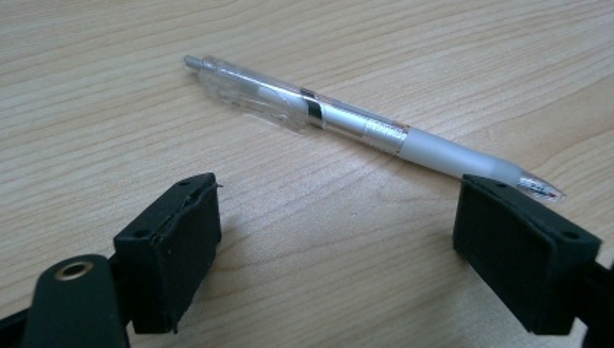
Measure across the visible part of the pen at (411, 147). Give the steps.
True span ≈ 14.6 cm
Edges: (199, 74), (560, 199)
Span in the image = √((560 − 199)² + (199 − 74)²) = 382 px
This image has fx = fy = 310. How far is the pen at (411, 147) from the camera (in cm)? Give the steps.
Depth = focal length × true span ÷ span in the image = 310 × 14.6 ÷ 382 = 11.8 cm
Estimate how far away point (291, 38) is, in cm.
15.1
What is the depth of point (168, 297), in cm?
6.4
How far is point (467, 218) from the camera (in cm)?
8.5
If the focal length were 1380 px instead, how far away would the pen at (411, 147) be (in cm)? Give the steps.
Depth = focal length × true span ÷ span in the image = 1380 × 14.6 ÷ 382 = 52.7 cm
